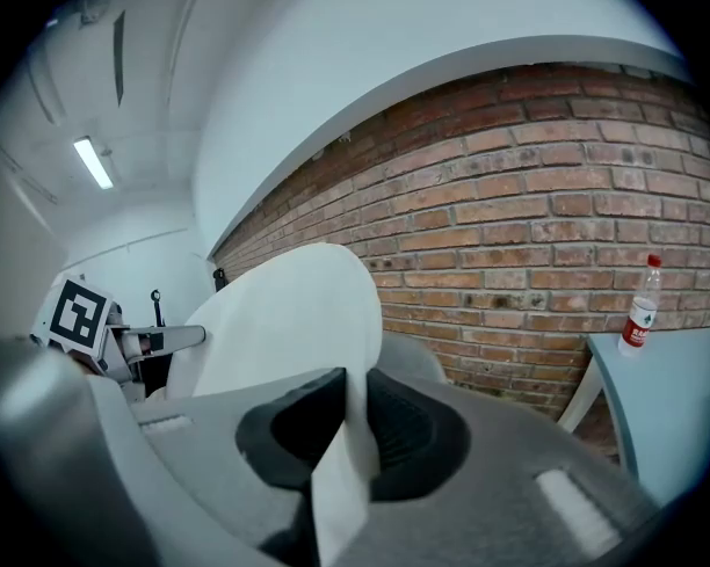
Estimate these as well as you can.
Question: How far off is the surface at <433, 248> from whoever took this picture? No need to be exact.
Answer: 48 centimeters.

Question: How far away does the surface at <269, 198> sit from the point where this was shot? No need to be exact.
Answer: 92 centimeters.

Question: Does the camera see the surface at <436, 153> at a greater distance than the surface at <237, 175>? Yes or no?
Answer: No.

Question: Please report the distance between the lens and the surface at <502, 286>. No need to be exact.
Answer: 38 centimeters.

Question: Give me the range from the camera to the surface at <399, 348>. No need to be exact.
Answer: 46 centimeters.

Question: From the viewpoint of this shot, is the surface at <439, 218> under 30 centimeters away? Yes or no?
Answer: No.

